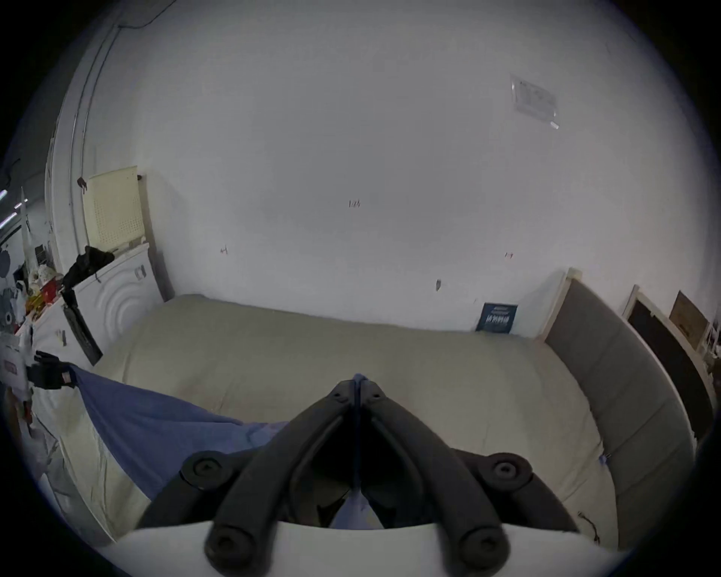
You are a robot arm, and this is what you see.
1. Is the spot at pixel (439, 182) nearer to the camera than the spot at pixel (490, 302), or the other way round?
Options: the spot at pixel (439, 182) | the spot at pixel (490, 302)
the spot at pixel (439, 182)
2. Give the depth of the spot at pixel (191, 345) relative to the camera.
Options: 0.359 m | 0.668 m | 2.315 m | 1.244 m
0.668 m
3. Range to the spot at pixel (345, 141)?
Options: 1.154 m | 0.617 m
0.617 m
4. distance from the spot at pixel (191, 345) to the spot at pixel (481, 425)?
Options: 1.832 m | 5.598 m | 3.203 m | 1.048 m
1.048 m
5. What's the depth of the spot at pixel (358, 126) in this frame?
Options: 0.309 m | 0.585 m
0.585 m
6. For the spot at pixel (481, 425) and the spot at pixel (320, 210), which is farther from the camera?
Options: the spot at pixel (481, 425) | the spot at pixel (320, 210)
the spot at pixel (320, 210)
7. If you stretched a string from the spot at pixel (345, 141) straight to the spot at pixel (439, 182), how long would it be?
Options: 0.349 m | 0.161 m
0.349 m
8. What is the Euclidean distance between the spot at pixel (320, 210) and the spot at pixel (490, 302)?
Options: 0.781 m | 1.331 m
0.781 m
